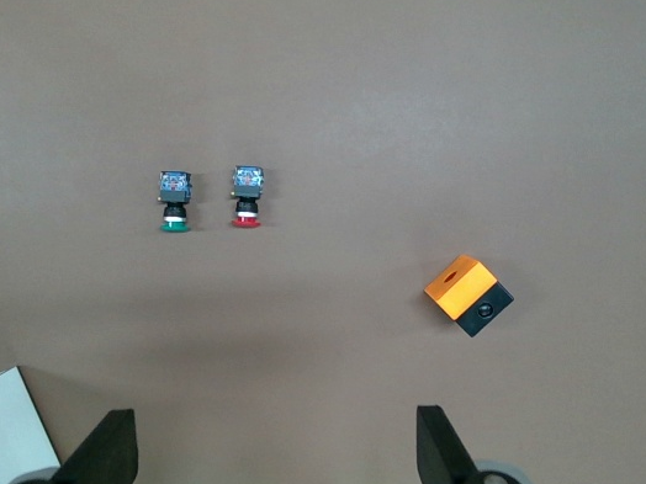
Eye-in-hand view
What's the depth to the spot at x=47, y=97, in cm? Return JSON.

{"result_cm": 63.2}

Need depth of the spot at x=534, y=459 from the camera. [cm] Return JSON.

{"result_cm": 68.5}

How long would a straight line from the spot at x=171, y=225 to the spot at x=46, y=89 be, in cm? Return JSON.

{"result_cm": 25.7}

